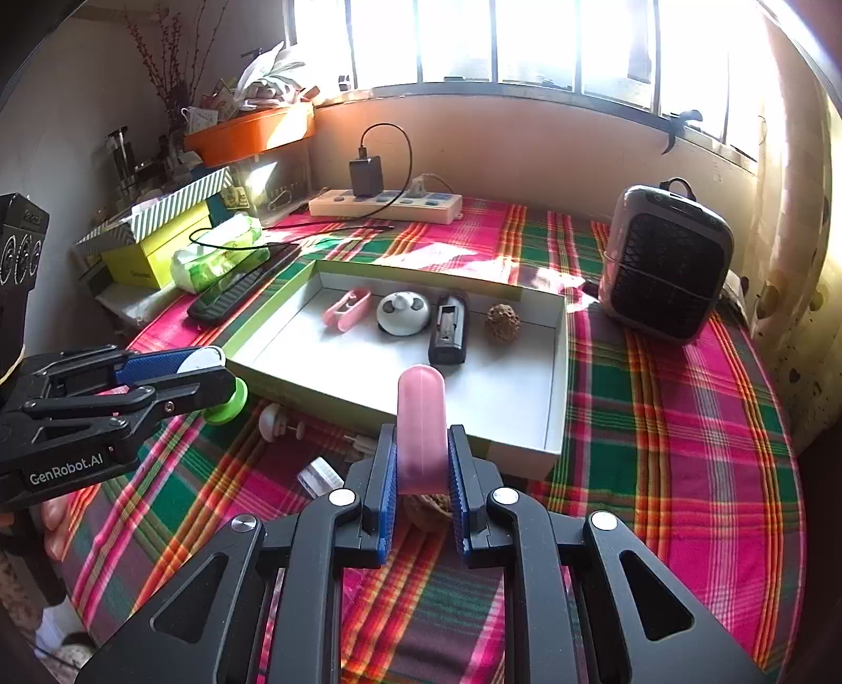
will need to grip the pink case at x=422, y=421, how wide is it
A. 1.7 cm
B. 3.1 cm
A
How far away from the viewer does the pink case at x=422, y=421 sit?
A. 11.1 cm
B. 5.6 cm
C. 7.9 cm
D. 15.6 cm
A
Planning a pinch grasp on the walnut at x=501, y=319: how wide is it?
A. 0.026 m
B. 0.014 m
A
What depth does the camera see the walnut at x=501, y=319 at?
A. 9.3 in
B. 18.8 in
A
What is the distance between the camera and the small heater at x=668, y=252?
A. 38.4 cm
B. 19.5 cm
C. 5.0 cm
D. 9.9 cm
B
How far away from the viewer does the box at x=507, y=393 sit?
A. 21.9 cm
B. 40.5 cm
A
